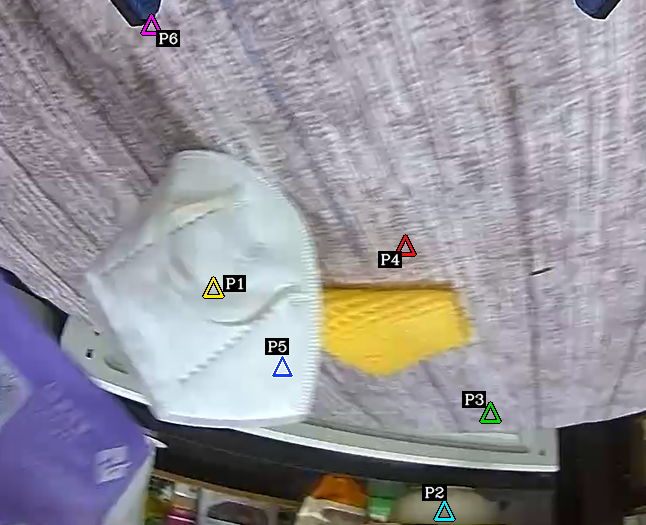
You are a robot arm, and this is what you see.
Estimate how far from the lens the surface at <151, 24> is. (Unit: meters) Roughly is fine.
roughly 0.17 m
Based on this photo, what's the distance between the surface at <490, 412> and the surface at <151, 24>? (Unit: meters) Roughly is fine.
roughly 0.46 m
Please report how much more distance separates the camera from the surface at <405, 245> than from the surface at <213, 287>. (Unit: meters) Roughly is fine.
roughly 0.05 m
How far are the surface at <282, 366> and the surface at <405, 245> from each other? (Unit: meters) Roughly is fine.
roughly 0.09 m
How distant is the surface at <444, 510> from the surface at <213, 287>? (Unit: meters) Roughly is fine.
roughly 0.64 m
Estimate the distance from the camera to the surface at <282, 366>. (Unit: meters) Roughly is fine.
roughly 0.22 m
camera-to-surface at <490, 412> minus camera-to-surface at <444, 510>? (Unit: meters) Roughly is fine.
roughly -0.20 m
